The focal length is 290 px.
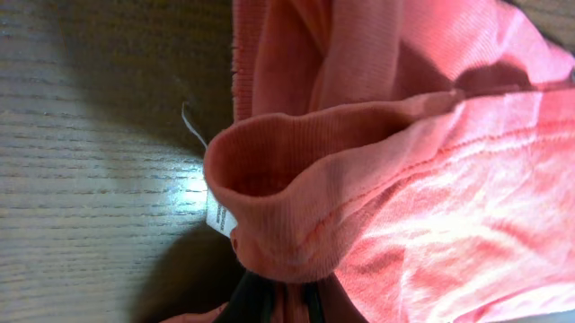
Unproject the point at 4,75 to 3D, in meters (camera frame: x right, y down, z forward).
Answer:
(-0.072, -0.022, 0.073)

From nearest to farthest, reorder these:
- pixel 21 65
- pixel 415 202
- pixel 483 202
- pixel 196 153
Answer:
1. pixel 21 65
2. pixel 196 153
3. pixel 415 202
4. pixel 483 202

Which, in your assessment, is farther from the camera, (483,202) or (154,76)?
(483,202)

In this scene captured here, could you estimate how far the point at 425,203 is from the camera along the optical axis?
0.122 m

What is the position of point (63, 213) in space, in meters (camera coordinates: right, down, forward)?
(-0.074, 0.017, 0.095)

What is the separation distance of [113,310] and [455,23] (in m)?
0.169

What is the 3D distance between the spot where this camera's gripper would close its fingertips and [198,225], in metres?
0.039

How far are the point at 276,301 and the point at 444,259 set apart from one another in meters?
0.122

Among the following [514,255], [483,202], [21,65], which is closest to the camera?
[21,65]

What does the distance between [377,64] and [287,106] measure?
3.0cm

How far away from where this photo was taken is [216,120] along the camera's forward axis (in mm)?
94

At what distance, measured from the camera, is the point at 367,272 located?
0.135 meters

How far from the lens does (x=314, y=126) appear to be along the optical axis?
0.272 feet

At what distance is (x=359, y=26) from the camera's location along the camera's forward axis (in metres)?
0.083

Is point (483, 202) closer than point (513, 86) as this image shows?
No

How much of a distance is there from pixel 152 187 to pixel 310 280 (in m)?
0.062

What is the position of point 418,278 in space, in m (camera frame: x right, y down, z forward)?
(0.070, 0.063, 0.157)

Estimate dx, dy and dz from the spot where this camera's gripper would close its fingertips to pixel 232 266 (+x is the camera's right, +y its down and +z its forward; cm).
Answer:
(-2.4, 1.2, 3.3)

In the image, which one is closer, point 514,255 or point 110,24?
point 110,24

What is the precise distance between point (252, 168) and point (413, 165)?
0.208 ft

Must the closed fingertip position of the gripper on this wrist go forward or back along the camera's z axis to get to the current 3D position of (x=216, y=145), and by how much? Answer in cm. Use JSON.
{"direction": "back", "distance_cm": 1.8}

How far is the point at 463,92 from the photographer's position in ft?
0.354

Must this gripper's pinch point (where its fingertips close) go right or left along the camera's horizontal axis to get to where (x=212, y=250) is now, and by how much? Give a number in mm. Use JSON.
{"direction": "left", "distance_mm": 31}

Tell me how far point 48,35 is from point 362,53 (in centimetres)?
8.2

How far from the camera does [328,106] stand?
9.0 cm

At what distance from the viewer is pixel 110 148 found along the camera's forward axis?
0.292 ft

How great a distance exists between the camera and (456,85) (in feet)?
0.347
